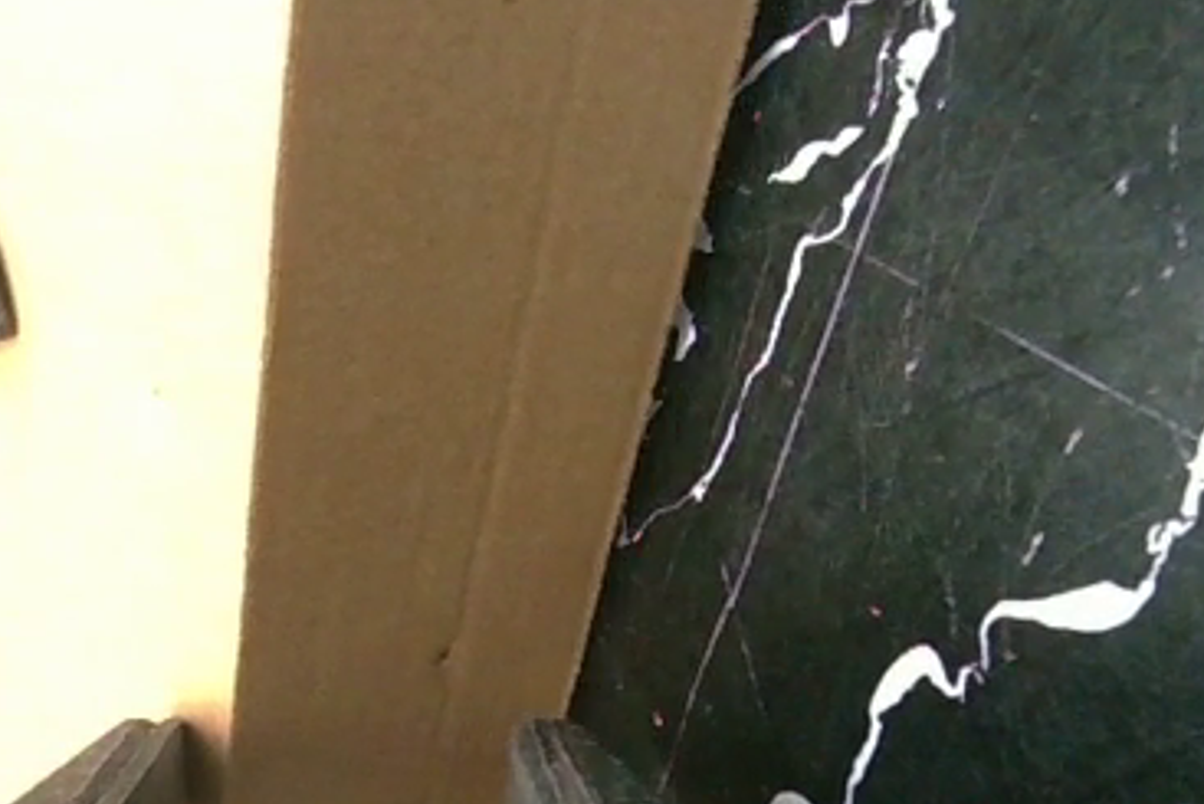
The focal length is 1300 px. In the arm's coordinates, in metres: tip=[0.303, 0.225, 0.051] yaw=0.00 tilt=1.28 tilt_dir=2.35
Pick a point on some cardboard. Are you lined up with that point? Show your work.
Cardboard: at (323, 100)
Spot straight below the gripper: (345, 741)
Gap right in the image: about 0.035 m
Gap up in the image: about 0.062 m
Image right, in the arm's axes = (cos(yaw), sin(yaw)) = (cos(0.00), sin(0.00)) = (1.000, 0.000)
Image up, in the arm's axes = (-sin(yaw), cos(yaw)) = (0.000, 1.000)
Move = gap right * image right + gap up * image up = 0.035 * (1.000, 0.000) + 0.062 * (0.000, 1.000) = (0.035, 0.062) m
Goal = tip + move = (0.303, 0.225) + (0.035, 0.062) = (0.338, 0.287) m
Length of the move = sqrt(0.035^2 + 0.062^2) = 0.071 m
Lined up (within 0.02 m)? 0.071 >= 0.02, so no
